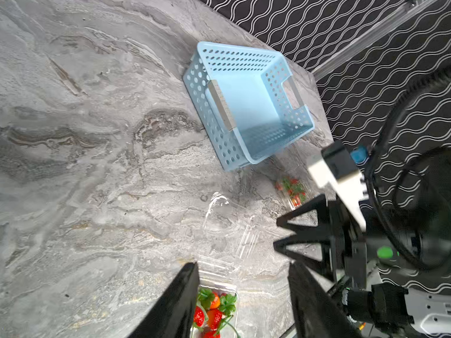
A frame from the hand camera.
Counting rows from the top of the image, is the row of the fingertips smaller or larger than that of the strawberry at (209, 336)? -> smaller
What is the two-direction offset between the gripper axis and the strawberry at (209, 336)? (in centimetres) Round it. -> 5 centimetres to the left and 23 centimetres down
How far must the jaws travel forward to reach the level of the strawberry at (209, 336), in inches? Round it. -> ~3 inches
